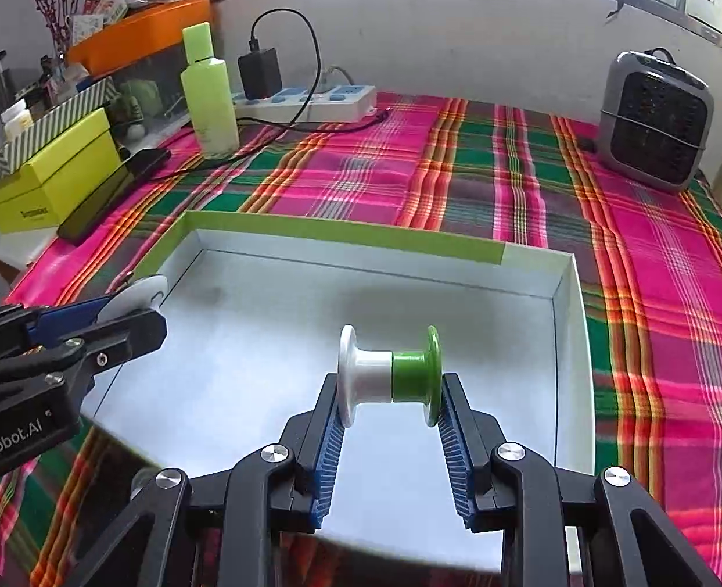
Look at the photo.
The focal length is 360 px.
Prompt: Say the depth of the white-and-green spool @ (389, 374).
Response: Roughly 10.5 centimeters.

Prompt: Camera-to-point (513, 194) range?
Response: About 25.5 centimeters from the camera.

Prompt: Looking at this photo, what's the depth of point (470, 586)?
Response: The depth is 9.8 centimeters.

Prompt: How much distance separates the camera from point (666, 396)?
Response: Approximately 13.2 centimeters.

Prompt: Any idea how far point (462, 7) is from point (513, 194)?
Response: I get 36.5 centimeters.

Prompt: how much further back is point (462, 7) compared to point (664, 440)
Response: That's about 26.5 centimeters.

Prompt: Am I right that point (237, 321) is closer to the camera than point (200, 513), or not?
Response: no

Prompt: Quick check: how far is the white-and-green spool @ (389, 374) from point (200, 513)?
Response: About 6.6 centimeters, straight-line.

